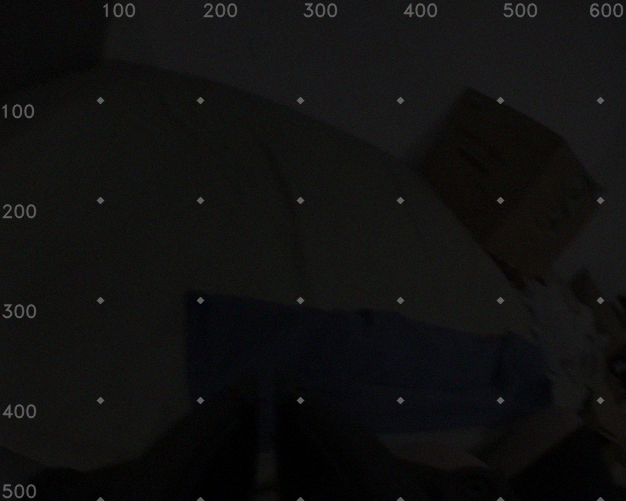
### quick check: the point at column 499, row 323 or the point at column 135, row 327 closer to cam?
The point at column 135, row 327 is closer.

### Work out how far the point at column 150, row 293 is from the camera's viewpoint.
Looks like 233 mm.

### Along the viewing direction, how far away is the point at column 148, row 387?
Looks like 173 mm.

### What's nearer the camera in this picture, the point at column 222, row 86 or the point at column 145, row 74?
Going with the point at column 145, row 74.

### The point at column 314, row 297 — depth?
Roughly 339 mm.

